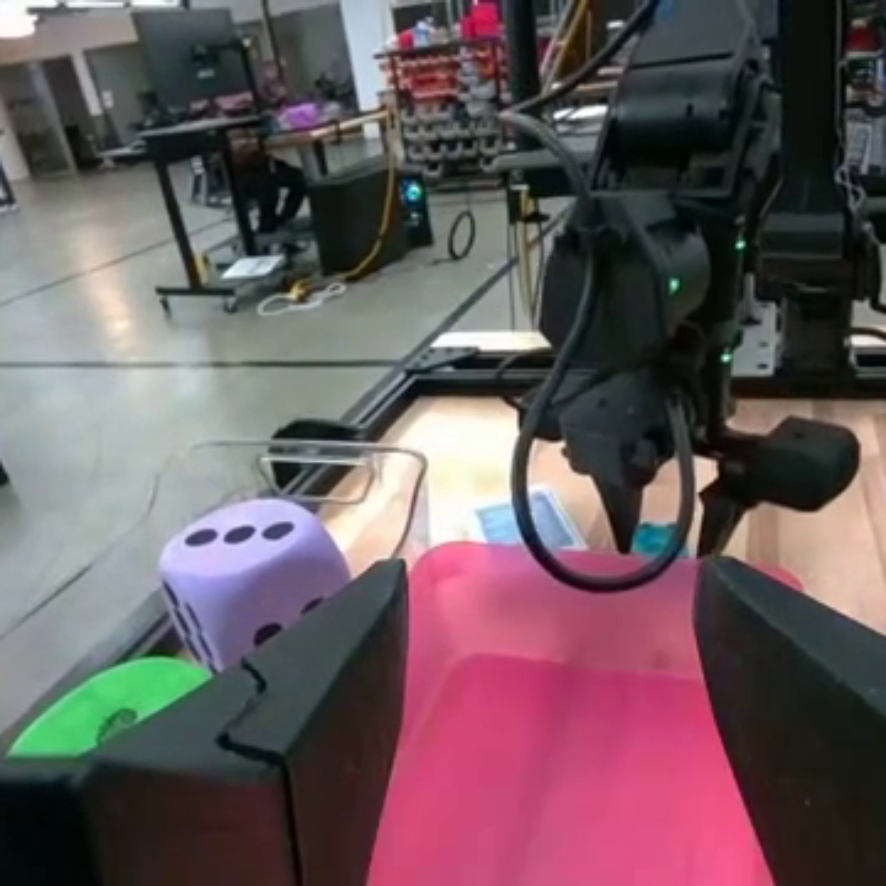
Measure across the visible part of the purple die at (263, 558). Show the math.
True size: about 9.3 cm
Opposite edges: (172, 621), (319, 521)
Size in the image = sqrt((319 - 172)^2 + (621 - 521)^2) = 178 px
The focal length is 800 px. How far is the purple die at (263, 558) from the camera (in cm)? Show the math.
Depth = focal length * true size / size in the image = 800 * 9.3 / 178 = 41.8 cm
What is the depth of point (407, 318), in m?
3.846
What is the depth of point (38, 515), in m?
2.603
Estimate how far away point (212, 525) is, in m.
0.434
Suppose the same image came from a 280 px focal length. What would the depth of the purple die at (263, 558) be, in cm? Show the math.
Depth = focal length * true size / size in the image = 280 * 9.3 / 178 = 14.6 cm
